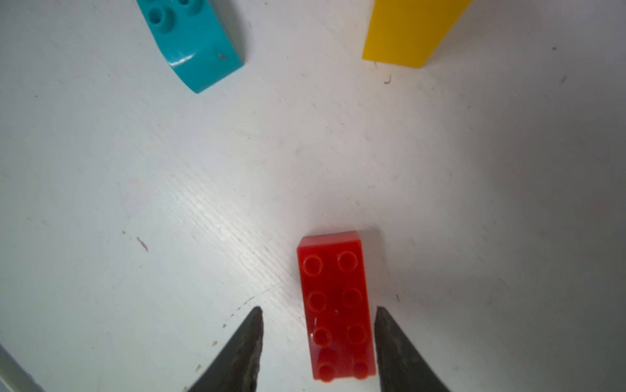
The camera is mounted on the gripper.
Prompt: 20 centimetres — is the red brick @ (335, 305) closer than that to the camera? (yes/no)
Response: Yes.

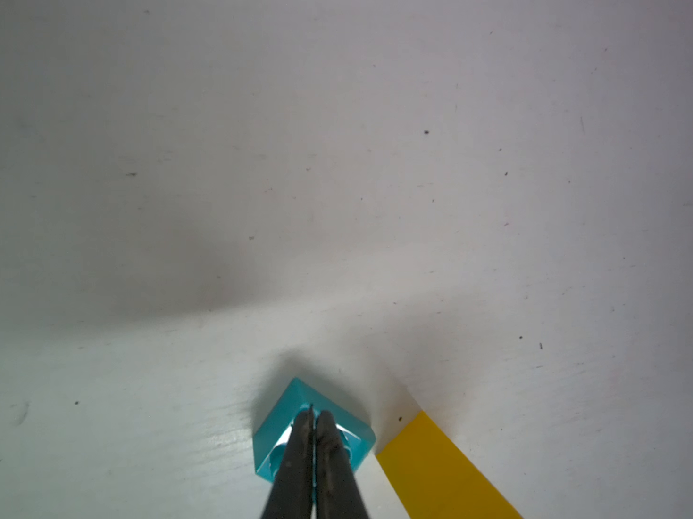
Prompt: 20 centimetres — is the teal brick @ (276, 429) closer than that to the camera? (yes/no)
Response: Yes.

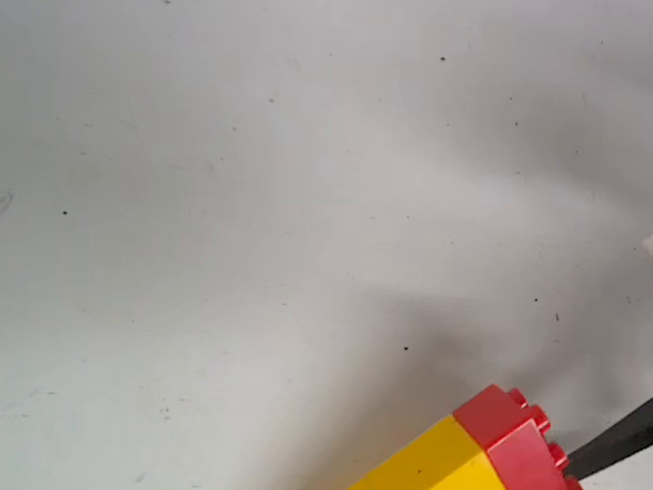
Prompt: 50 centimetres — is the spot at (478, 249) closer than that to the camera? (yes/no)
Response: Yes.

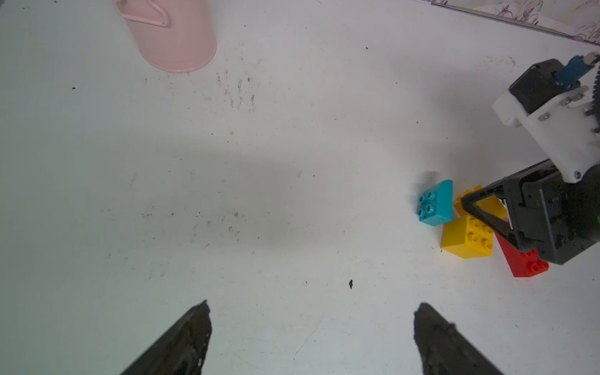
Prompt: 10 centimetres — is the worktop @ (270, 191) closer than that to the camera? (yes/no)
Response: No.

